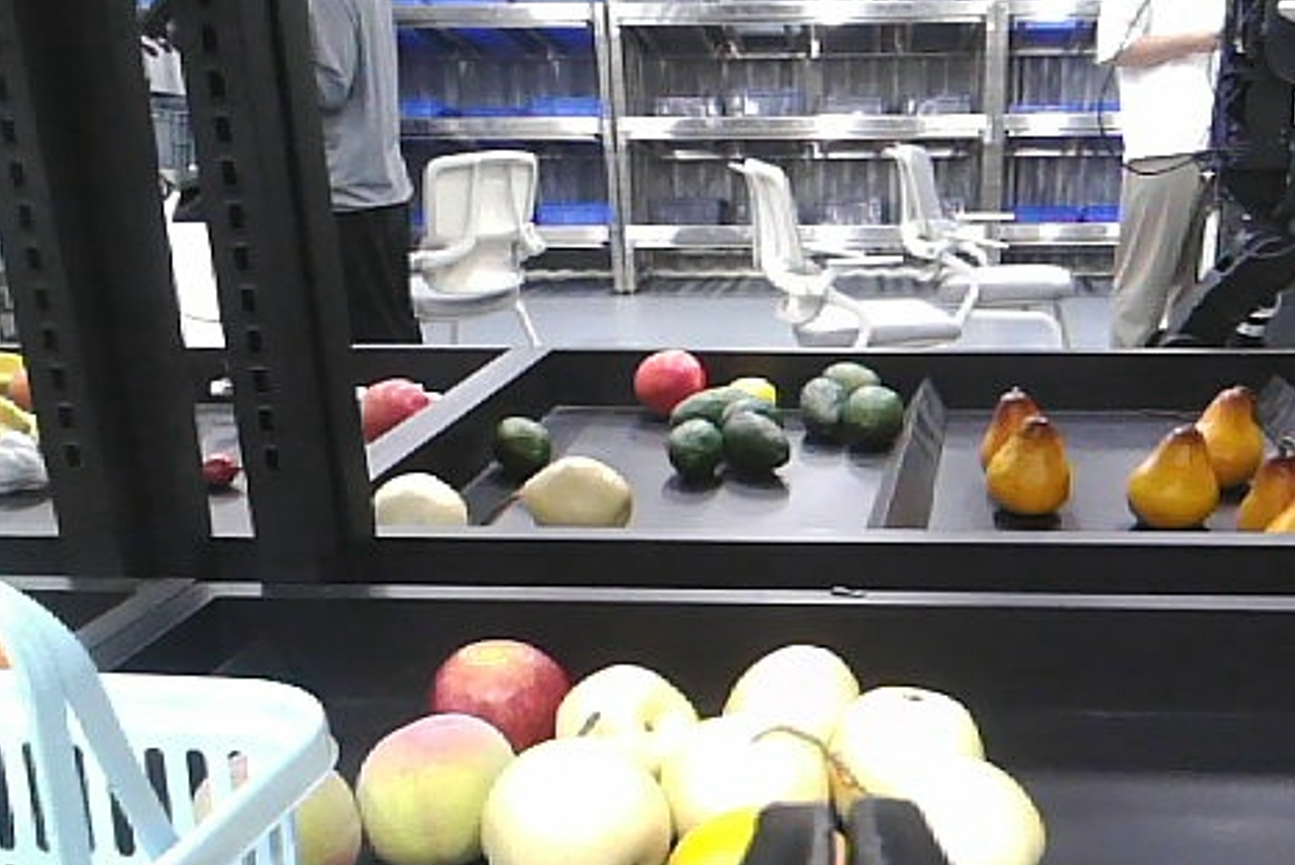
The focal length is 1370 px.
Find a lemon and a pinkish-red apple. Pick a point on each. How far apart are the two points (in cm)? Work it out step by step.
Lemon: pixel (704, 863), depth: about 58.7 cm
Pinkish-red apple: pixel (665, 376), depth: about 156.1 cm
Difference in the image plane: about 36.3 cm
Depth difference = 156.1 - 58.7 = 97.4 cm
Distance = sqrt(difference in the image plane^2 + depth difference^2) = sqrt(36.3^2 + 97.4^2) = 103.9 cm
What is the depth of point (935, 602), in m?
0.846
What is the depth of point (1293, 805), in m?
0.743
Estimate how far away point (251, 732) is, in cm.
50.7
